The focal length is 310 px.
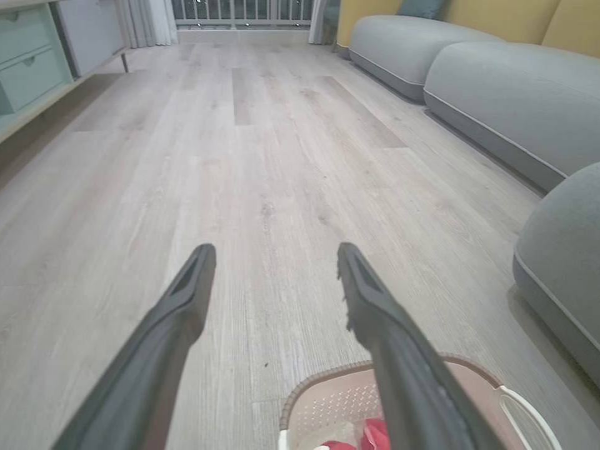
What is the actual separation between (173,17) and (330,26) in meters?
1.675

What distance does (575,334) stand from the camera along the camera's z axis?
0.547 meters

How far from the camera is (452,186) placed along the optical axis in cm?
111.3

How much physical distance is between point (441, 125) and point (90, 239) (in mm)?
1618

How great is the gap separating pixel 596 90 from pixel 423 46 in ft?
3.231

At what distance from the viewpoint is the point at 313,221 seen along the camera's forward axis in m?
0.923

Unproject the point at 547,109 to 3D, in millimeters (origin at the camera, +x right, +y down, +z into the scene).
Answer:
(821, -383, 1007)

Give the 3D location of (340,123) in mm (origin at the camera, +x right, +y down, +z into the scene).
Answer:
(207, -523, 1564)

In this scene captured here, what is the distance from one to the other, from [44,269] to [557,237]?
3.706ft

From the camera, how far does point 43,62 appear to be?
114.0cm

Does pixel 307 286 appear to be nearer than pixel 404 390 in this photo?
No

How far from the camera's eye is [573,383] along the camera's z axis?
578 millimetres

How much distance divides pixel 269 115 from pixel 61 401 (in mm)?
1433

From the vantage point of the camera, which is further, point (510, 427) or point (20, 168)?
point (20, 168)

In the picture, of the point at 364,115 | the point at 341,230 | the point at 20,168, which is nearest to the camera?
the point at 341,230

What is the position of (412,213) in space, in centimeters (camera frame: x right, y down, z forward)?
(35.1, -3.7, 97.7)

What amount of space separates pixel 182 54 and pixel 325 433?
3245mm

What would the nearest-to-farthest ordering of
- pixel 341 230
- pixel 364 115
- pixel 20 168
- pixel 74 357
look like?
pixel 74 357 < pixel 341 230 < pixel 20 168 < pixel 364 115

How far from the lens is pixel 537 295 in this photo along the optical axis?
0.618 m

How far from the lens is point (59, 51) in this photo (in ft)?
4.100

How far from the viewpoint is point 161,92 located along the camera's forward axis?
1852 mm

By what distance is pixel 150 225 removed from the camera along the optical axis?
870mm

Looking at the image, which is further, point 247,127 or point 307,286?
point 247,127
